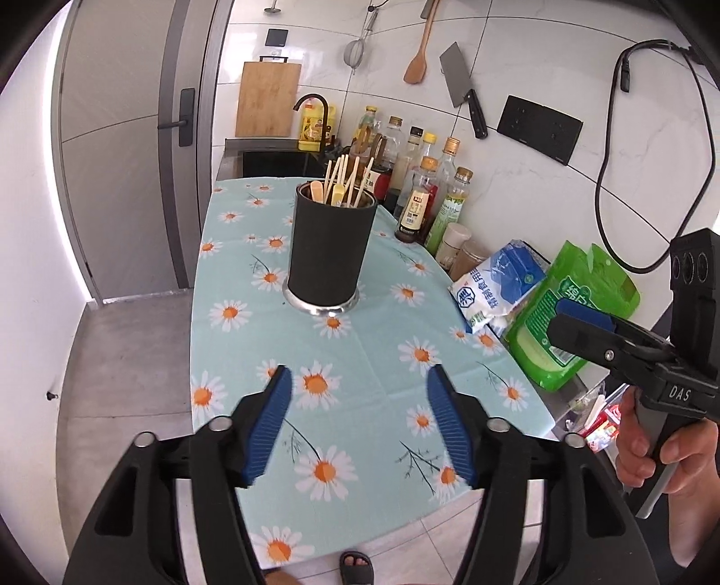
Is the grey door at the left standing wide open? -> No, the grey door is shut.
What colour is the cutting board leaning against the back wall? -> Light wood brown
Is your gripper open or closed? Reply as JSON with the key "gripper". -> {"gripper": "open"}
What is the depth value of the sink seen at 275,158 in centimeters? Roughly is fine. Say it as you would aloud. -> One hundred nine centimetres
